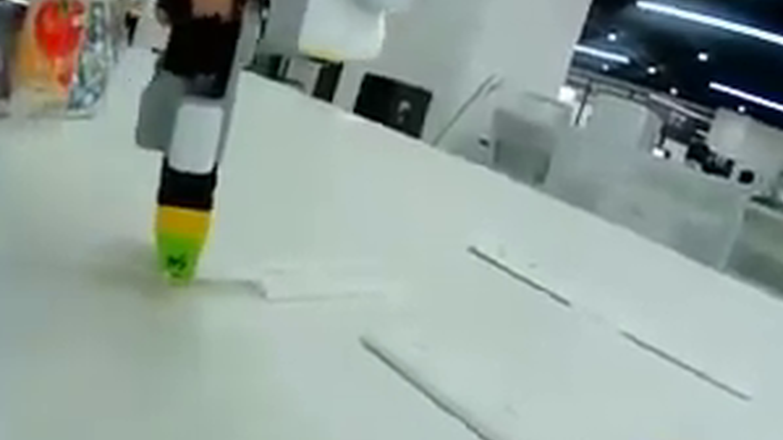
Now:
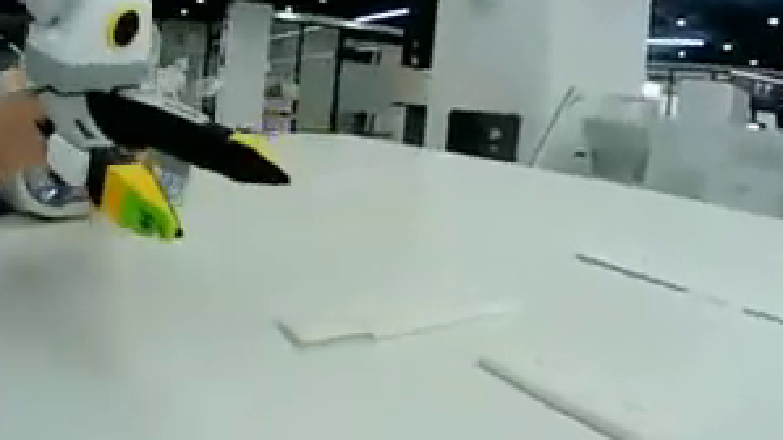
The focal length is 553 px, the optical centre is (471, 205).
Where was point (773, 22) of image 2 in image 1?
[703, 57]
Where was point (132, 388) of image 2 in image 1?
[27, 315]
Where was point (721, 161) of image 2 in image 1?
[621, 179]
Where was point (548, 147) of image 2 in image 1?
[455, 130]
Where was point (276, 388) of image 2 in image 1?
[167, 336]
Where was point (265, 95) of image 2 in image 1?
hidden
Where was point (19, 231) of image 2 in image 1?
out of view
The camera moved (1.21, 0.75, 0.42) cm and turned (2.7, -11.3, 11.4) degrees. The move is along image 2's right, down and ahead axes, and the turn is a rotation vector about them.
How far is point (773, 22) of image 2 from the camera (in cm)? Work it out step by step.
Match in image 1: (703, 57)
Lens distortion: too large to triangulate
Depth ≈ 491.0 cm
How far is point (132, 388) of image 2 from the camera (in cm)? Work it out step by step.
Match in image 1: (27, 315)
Lens distortion: too large to triangulate
Depth ≈ 20.7 cm
